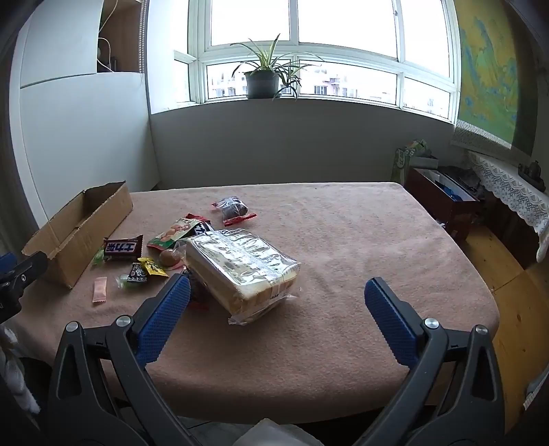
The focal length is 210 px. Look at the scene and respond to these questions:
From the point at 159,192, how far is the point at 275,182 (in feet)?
1.774

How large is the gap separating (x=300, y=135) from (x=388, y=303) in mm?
816

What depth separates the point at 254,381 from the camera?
0.444 feet

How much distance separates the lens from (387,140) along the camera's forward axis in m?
0.810

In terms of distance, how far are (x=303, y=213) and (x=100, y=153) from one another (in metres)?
0.626

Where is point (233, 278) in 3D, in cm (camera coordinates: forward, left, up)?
(16.5, 3.4, -5.1)

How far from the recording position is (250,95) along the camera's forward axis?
0.744 meters

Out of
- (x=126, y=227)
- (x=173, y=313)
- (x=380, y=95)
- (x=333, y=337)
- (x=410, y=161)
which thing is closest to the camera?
(x=173, y=313)

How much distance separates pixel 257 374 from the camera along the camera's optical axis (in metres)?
0.141

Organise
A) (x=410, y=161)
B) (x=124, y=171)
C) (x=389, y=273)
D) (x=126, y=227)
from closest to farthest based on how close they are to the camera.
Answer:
(x=389, y=273) → (x=126, y=227) → (x=124, y=171) → (x=410, y=161)

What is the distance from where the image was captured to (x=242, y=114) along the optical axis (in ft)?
2.471

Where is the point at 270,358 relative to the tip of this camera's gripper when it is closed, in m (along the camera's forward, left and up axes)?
(0.026, 0.006, -0.088)

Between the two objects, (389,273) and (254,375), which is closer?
(254,375)

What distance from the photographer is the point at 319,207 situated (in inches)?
14.70

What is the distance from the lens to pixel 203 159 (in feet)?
2.749

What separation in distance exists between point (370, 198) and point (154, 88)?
3.136 feet

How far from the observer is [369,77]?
1281 millimetres

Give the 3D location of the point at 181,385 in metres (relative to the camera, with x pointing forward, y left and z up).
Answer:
(0.125, 0.081, -0.145)

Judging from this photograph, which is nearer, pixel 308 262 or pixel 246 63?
pixel 308 262

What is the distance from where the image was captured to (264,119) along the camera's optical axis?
76.8 centimetres

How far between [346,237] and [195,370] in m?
0.259

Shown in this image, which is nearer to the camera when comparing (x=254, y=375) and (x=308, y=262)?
(x=254, y=375)

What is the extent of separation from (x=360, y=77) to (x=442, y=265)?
162.2 centimetres

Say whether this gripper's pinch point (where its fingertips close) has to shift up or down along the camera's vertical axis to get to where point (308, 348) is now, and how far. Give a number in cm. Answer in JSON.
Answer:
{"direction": "down", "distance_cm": 8.2}

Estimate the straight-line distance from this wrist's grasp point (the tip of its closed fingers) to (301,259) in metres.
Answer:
0.140

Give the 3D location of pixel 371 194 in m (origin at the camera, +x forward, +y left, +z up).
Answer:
(0.415, -0.204, 0.047)

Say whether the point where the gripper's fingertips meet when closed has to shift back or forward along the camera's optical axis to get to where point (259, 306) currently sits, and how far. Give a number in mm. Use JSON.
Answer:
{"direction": "forward", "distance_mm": 30}
